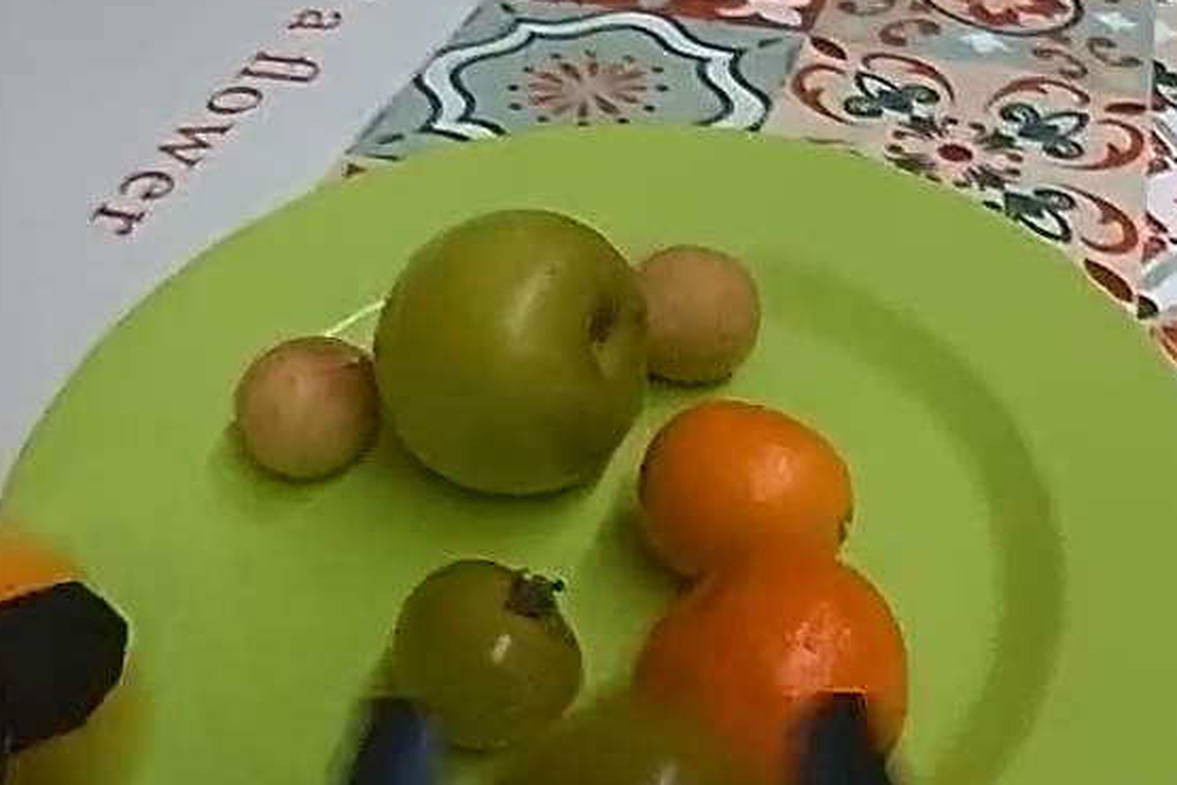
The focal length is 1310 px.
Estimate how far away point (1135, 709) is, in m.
0.185
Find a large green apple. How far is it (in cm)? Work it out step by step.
Position in the image: (507, 351)
Endpoints: (510, 211), (510, 493)
Size in the image = 493 - 211 = 282 px
Real size: about 4.8 cm
Distance from the camera = focal length * real size / size in the image = 1310 * 4.8 / 282 = 22.3 cm
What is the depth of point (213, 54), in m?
0.379
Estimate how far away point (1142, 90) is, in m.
0.343
